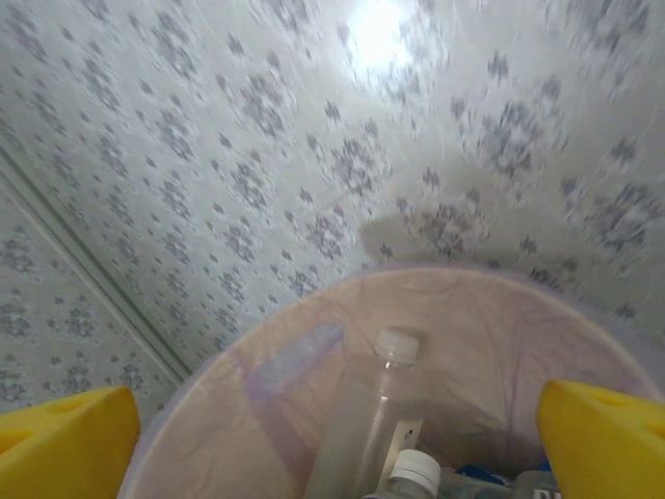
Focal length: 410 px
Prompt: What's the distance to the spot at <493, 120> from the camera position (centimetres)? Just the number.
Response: 25.2

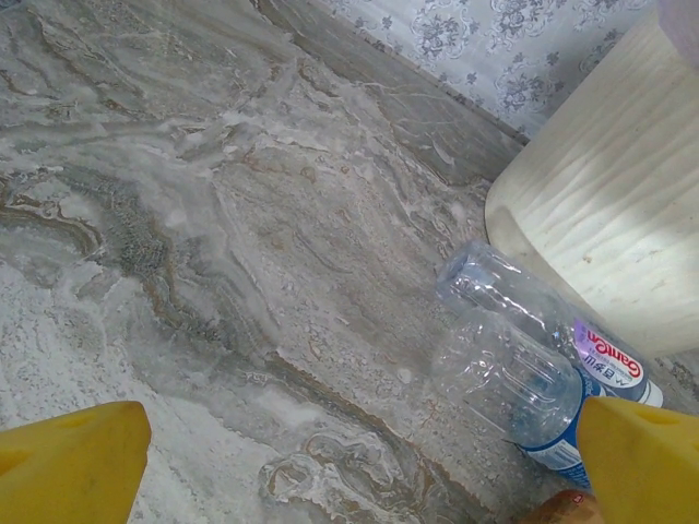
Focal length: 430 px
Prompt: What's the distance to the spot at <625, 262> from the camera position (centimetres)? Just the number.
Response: 28.1

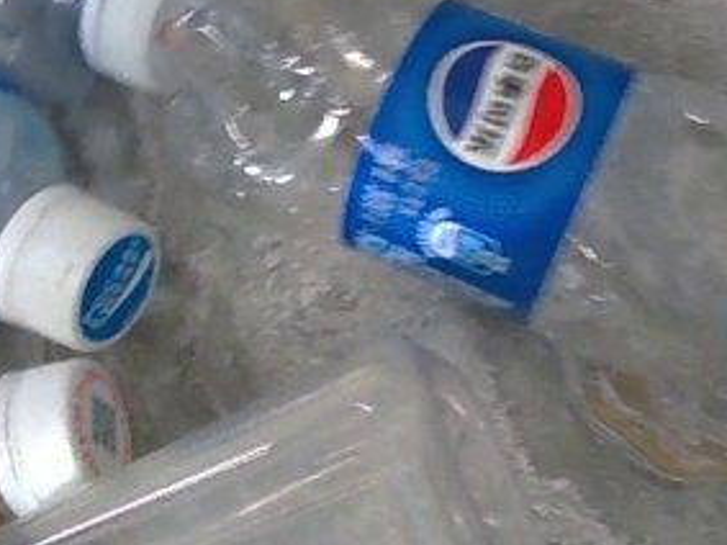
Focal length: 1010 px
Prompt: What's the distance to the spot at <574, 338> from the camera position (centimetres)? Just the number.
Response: 19.3

